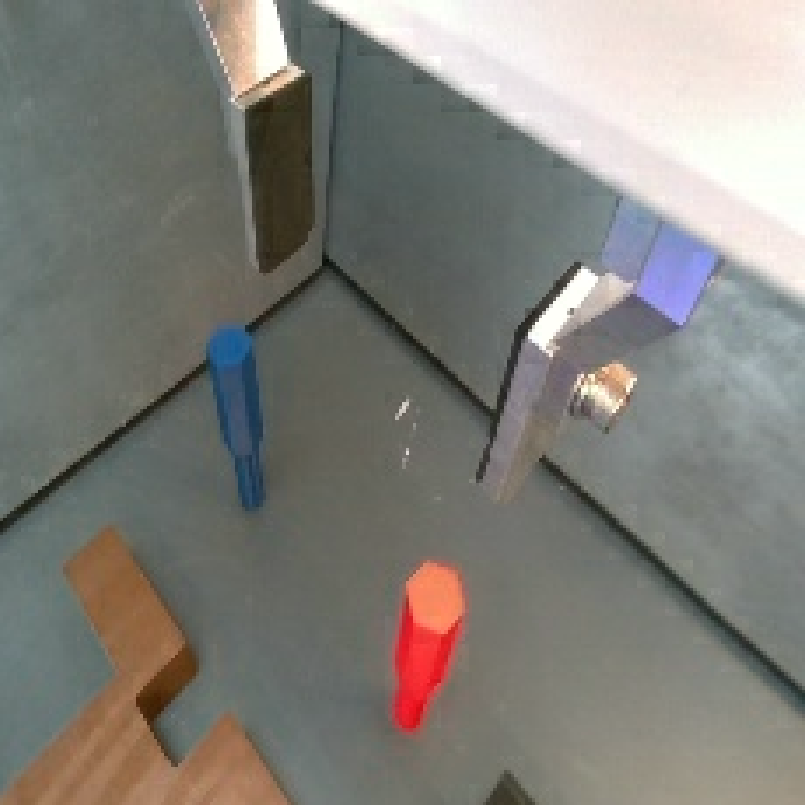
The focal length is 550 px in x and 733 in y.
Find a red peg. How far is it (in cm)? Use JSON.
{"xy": [432, 614], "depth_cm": 20.3}
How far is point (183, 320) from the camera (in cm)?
37.7
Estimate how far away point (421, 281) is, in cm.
39.9
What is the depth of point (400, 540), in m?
0.331
